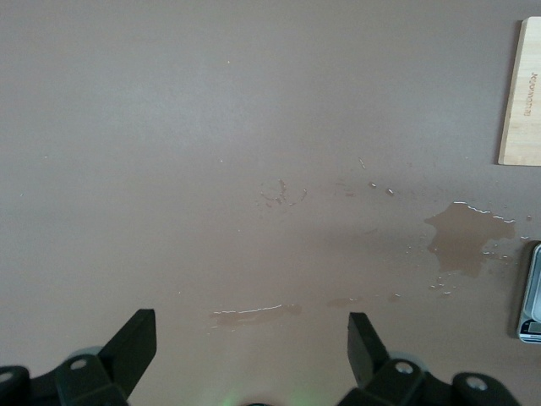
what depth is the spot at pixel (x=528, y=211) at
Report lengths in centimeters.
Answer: 60.2 cm
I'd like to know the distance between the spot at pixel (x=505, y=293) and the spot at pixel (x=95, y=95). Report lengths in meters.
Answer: 0.872 m
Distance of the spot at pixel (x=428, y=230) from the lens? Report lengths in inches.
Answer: 24.4 in
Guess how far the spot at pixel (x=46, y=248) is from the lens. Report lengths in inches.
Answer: 26.4 in
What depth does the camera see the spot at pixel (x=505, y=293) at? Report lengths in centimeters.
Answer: 63.6 cm
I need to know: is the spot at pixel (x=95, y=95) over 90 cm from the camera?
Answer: No
